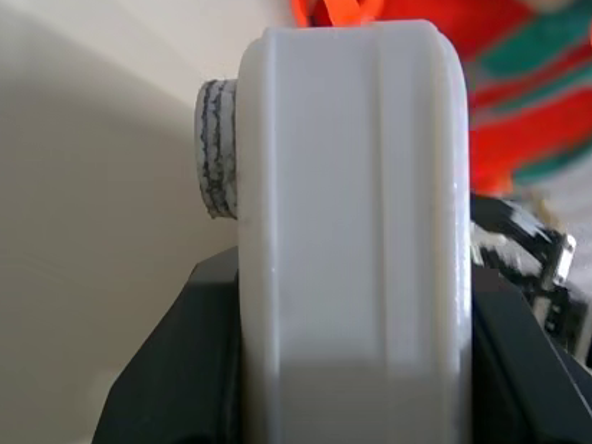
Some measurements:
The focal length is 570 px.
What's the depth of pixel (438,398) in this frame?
6 cm

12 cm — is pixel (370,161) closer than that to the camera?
yes

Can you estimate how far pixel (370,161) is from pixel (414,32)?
2 cm

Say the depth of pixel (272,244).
7 cm

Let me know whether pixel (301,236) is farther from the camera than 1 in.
yes

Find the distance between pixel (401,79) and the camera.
7 cm

